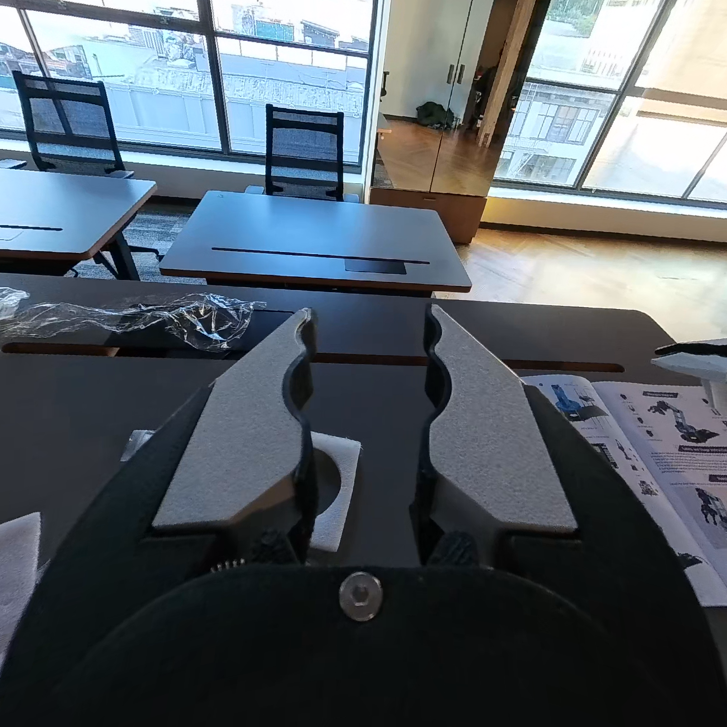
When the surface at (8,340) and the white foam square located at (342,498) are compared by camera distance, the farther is the surface at (8,340).
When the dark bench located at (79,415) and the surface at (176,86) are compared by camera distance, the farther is the surface at (176,86).
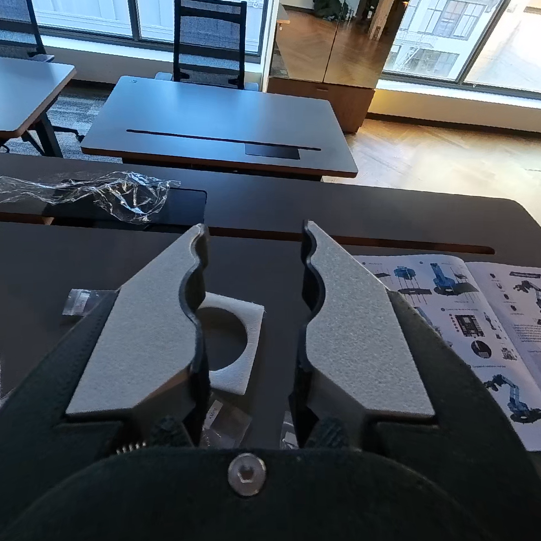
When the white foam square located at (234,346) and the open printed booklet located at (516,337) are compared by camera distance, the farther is the open printed booklet.
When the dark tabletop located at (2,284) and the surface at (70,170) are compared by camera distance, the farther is the surface at (70,170).
